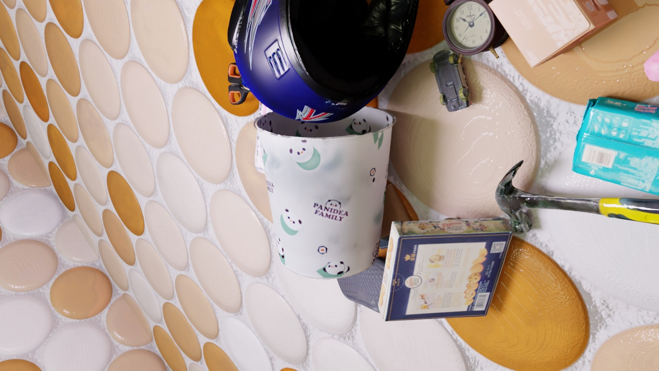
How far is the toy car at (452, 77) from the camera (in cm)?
69.5
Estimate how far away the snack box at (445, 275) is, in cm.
75.9
